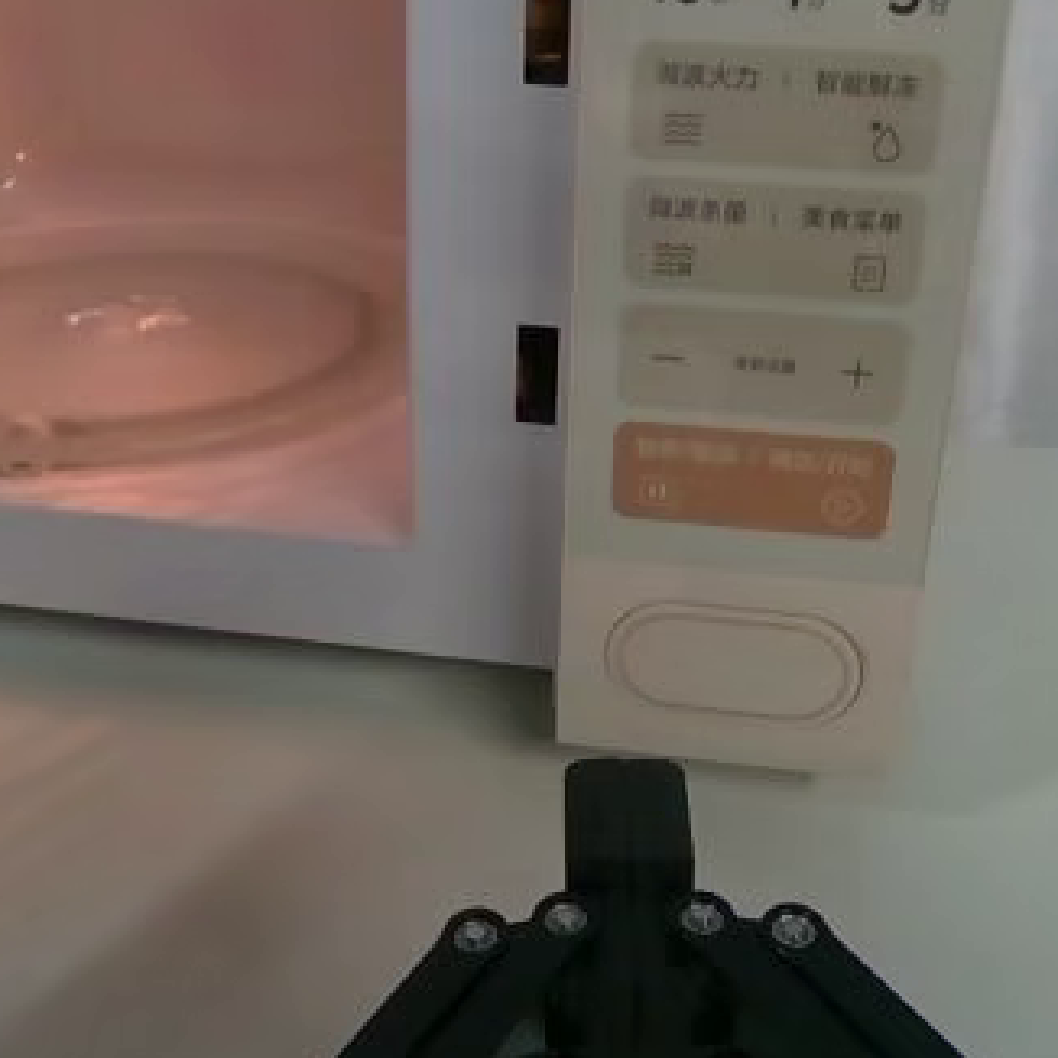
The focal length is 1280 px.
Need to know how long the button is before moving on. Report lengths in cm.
Roughly 5.8 cm
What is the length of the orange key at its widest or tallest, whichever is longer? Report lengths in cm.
Roughly 5.8 cm
